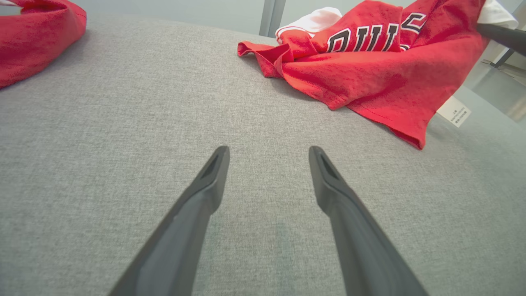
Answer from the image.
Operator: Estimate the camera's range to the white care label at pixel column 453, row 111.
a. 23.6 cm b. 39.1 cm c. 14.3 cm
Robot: a.
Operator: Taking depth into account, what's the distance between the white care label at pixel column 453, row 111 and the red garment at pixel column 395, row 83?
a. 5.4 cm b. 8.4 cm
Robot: b.
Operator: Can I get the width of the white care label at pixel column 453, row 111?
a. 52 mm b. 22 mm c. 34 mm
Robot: c.
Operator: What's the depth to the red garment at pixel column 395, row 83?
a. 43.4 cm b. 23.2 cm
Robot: b.
